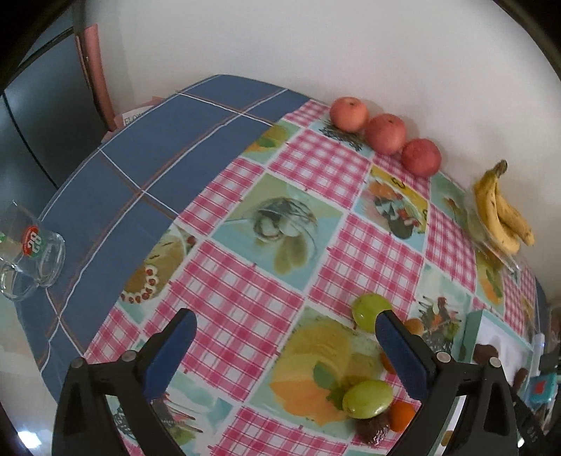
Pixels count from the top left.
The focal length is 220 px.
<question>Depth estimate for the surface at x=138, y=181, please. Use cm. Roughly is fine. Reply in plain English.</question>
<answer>The range from the camera to the surface at x=138, y=181 is 25 centimetres.</answer>
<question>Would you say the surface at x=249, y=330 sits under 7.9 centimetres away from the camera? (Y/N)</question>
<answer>N</answer>
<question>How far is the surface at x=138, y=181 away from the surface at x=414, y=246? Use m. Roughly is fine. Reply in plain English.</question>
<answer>Measured in 3D, the distance from the surface at x=138, y=181 to the surface at x=414, y=246 is 0.40 metres.</answer>
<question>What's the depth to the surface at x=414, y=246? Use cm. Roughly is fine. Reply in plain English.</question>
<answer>The surface at x=414, y=246 sits 26 centimetres from the camera.</answer>
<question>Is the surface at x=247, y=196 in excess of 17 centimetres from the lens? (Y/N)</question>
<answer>Y</answer>
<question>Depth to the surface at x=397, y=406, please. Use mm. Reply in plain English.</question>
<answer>The distance between the lens and the surface at x=397, y=406 is 154 millimetres.</answer>
